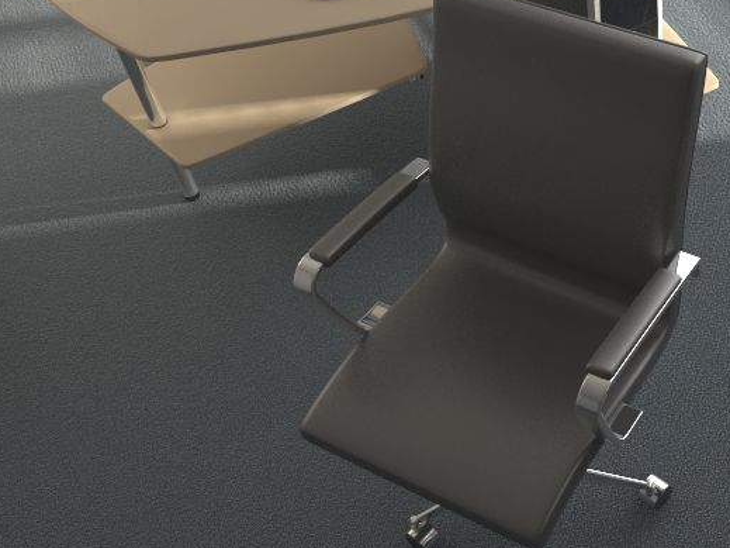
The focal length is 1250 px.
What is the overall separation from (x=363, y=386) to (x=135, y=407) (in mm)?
933

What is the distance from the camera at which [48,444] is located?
298 cm

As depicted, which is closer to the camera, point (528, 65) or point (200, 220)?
point (528, 65)

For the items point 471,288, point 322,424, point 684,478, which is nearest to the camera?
point 322,424

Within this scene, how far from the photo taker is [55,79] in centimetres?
380

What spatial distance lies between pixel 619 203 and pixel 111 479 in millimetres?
1408

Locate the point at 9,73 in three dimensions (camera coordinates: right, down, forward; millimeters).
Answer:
(-1061, -600, 3851)

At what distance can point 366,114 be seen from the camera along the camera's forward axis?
11.3 ft

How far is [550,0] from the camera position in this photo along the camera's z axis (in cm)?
312

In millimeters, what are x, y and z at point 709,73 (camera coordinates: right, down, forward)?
(880, -511, 3115)

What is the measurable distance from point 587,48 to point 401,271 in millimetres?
1207

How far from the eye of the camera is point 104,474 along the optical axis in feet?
9.50

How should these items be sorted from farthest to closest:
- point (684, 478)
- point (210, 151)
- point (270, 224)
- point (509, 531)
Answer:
point (270, 224) → point (210, 151) → point (684, 478) → point (509, 531)

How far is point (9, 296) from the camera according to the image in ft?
10.8

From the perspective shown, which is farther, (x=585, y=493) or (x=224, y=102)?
(x=224, y=102)

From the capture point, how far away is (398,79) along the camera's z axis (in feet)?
10.2

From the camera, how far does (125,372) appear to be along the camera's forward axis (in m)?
3.06

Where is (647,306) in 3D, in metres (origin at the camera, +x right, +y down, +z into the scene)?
(0.45, 0.05, 1.97)

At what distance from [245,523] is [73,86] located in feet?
5.26

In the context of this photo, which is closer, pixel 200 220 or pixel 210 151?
pixel 210 151

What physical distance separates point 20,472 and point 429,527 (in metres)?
0.99

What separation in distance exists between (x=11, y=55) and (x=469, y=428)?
235 centimetres

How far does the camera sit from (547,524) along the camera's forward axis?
202 cm
